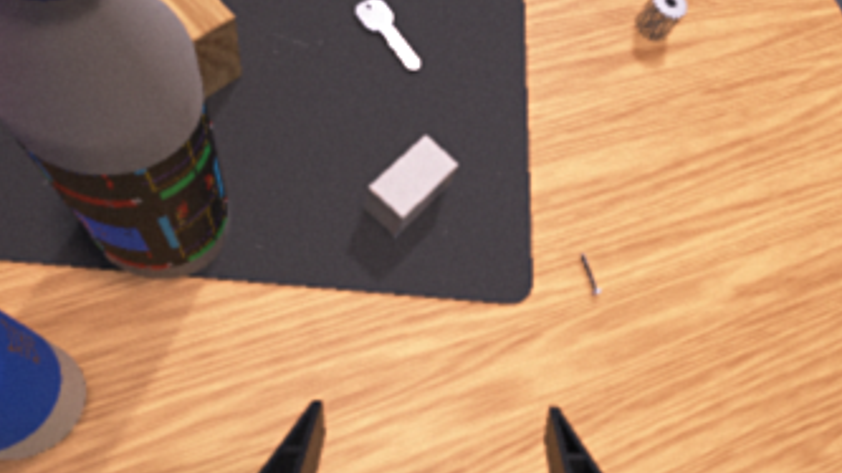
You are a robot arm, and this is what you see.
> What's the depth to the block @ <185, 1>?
0.291m
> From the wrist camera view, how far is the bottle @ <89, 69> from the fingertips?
0.138m
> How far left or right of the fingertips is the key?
left: 0.036m
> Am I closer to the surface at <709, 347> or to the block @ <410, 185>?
the block @ <410, 185>
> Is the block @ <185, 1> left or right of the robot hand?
left
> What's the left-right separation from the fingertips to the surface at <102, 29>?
left: 0.091m
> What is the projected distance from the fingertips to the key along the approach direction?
0.275m
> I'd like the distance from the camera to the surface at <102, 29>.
0.167m
